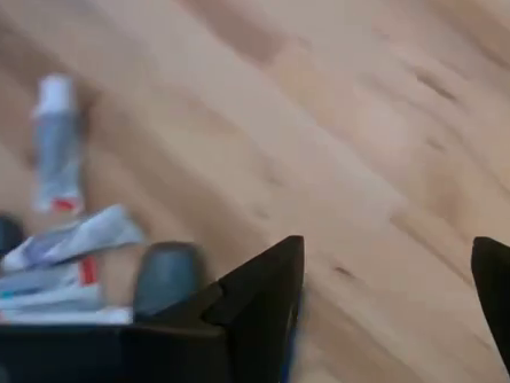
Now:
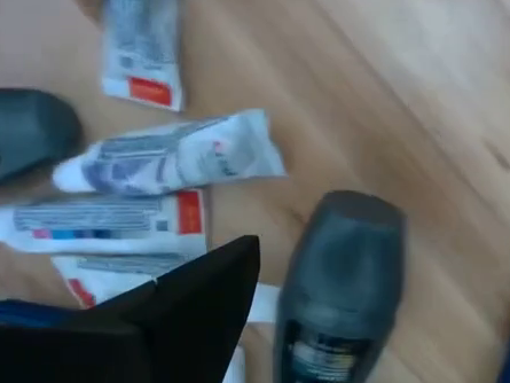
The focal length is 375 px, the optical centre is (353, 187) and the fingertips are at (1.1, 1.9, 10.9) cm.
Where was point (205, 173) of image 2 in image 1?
[92, 243]
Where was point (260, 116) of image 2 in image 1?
[120, 207]
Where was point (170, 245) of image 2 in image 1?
[75, 294]
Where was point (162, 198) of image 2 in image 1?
[70, 265]
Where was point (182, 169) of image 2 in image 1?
[79, 242]
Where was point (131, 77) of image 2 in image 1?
[52, 199]
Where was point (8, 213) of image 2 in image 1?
out of view
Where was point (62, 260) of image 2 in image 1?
[5, 312]
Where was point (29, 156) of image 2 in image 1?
out of view
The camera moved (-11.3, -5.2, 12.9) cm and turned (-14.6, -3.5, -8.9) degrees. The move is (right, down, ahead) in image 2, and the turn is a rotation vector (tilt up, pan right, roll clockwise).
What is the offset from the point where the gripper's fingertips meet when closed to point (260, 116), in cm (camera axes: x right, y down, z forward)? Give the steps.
Same point in image 1: (120, 207)
Lens distortion: small
With the camera's turn undone = (120, 207) rotated by (14.6, 3.5, 8.9) degrees = (151, 77)
Shift in x = 151 - 260 = -109 px
Pixels from centre = 151 - 353 = -202 px
Depth = (focal length × move right - pixels from centre × move ahead) / shift = (375 × (-11.3) - (-202) × 12.9) / (-109) = (-4237.5 - (-2605.8)) / (-109) = -1631.7 / (-109) = 15.0 cm
Right of the camera = (x - centre x) × depth / focal length = (260 - 353) × 15.0 / 375 = -3.7 cm
Down from the camera = (y - centre y) × depth / focal length = (116 - 187) × 15.0 / 375 = -2.8 cm
Offset = (right, down, depth) - fingertips = (-3.7, -2.8, 15.0) - (1.1, 1.9, 10.9) = (-4.8, -4.7, 4.1) cm
Between the fingers? no
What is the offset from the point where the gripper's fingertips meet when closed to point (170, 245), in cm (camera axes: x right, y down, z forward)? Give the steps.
Same point in image 1: (75, 294)
Lens distortion: small
With the camera's turn undone = (75, 294) rotated by (14.6, 3.5, 8.9) degrees = (110, 155)
Shift in y = 155 - 245 = -90 px
Pixels from centre = 155 - 187 = -32 px
Depth = (focal length × move down - pixels from centre × move ahead) / shift = (375 × (-5.2) - (-32) × 12.9) / (-90) = (-1950 - (-412.8)) / (-90) = -1537.2 / (-90) = 17.1 cm
Right of the camera = (x - centre x) × depth / focal length = (170 - 353) × 17.1 / 375 = -8.3 cm
Down from the camera = (y - centre y) × depth / focal length = (245 - 187) × 17.1 / 375 = 2.6 cm
Offset = (right, down, depth) - fingertips = (-8.3, 2.6, 17.1) - (1.1, 1.9, 10.9) = (-9.4, 0.7, 6.2) cm
Between the fingers? no
